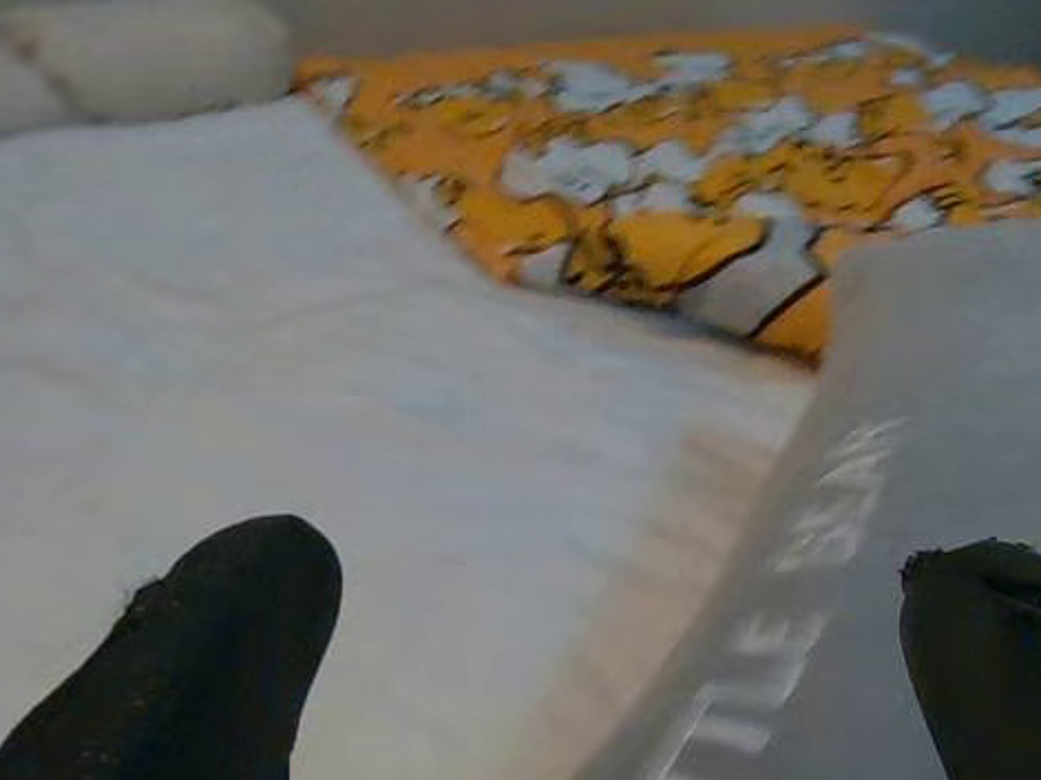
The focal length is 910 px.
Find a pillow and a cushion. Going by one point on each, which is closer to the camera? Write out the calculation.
Pillow: at (131, 58), depth ~ 95.7 cm
Cushion: at (692, 175), depth ~ 78.3 cm
Compare the depths: 78.3 < 95.7
Closer: cushion
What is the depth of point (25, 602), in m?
0.38
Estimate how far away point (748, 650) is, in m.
0.21
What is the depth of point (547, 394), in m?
0.52
